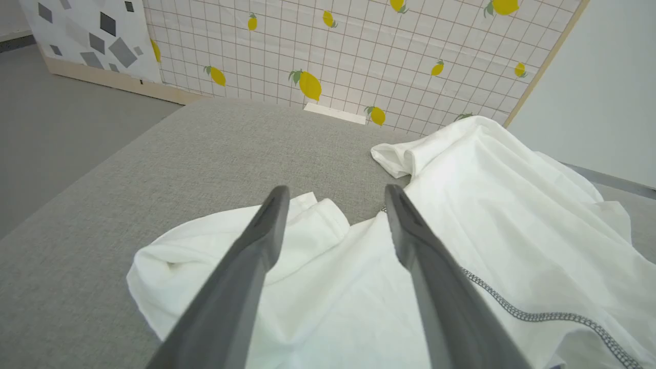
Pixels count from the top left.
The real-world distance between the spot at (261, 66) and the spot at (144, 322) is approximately 87 cm.
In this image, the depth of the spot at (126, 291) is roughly 17 cm.
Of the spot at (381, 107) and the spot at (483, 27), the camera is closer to the spot at (483, 27).
